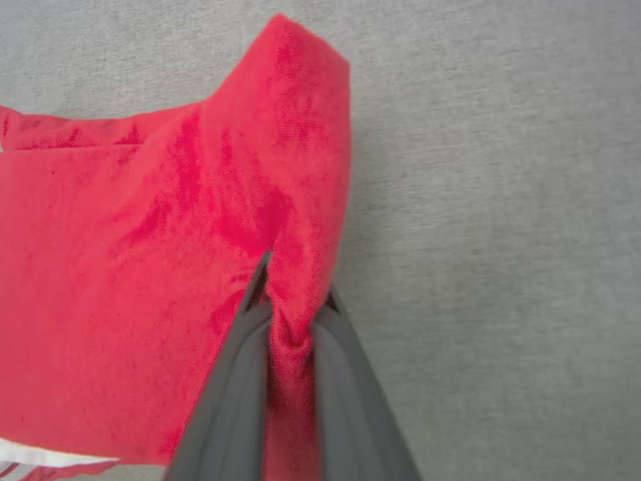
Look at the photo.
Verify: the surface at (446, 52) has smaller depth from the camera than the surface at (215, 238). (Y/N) N
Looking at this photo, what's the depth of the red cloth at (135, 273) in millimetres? 137 millimeters
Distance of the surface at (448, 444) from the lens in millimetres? 136 millimeters
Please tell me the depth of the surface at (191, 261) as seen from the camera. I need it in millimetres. 135 millimeters
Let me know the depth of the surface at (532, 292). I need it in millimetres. 139 millimeters
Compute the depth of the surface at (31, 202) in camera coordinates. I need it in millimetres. 152 millimeters
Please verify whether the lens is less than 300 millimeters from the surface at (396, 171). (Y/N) Y
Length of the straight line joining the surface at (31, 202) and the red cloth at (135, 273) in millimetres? 73 millimeters
